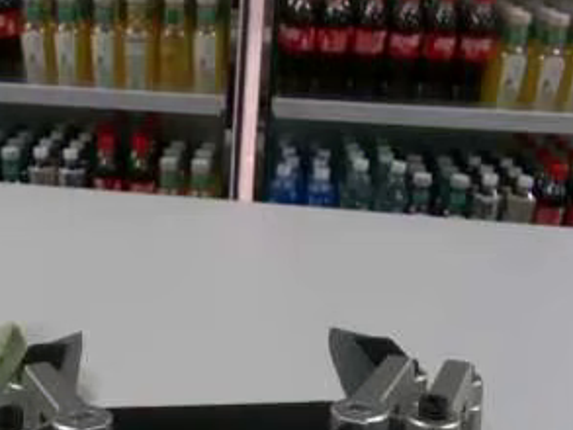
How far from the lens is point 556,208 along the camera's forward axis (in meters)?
1.401

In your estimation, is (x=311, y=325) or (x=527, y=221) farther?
(x=527, y=221)

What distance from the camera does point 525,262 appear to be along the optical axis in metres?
0.511

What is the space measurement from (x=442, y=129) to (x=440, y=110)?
282 mm

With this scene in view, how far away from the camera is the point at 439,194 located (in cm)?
145.4

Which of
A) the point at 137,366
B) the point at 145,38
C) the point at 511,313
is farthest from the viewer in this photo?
the point at 145,38

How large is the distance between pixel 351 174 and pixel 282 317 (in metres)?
1.016

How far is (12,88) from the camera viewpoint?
1289 mm

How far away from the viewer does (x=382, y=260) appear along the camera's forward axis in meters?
0.488

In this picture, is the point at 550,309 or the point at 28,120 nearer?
the point at 550,309

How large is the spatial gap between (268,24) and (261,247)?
31.74 inches

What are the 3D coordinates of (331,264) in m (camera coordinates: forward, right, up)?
(0.473, 0.032, -0.037)

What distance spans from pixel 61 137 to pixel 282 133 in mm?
528

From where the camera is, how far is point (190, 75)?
1.349 meters

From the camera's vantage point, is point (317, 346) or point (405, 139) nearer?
point (317, 346)

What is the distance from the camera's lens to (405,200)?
1.406 m

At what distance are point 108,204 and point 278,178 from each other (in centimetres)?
87.6

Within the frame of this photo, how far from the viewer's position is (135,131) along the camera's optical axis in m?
1.435

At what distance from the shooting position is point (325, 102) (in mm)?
1312

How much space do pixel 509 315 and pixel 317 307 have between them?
12.8cm

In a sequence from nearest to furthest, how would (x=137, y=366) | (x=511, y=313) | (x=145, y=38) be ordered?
(x=137, y=366)
(x=511, y=313)
(x=145, y=38)

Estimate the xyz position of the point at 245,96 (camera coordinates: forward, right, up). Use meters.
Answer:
(1.221, -0.081, 0.222)

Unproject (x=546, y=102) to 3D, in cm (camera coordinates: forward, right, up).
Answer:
(135.5, 51.8, 22.4)
